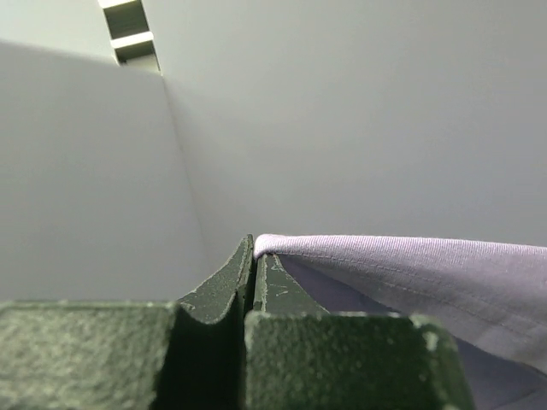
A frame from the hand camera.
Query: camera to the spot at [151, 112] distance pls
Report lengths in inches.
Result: Approximately 25.3 in.
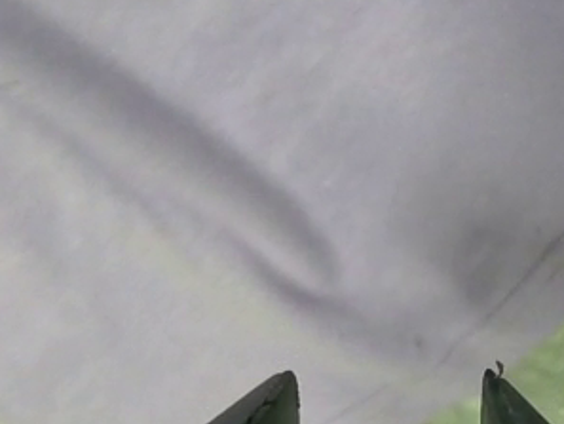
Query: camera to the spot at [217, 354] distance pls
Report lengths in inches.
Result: Approximately 8.6 in.
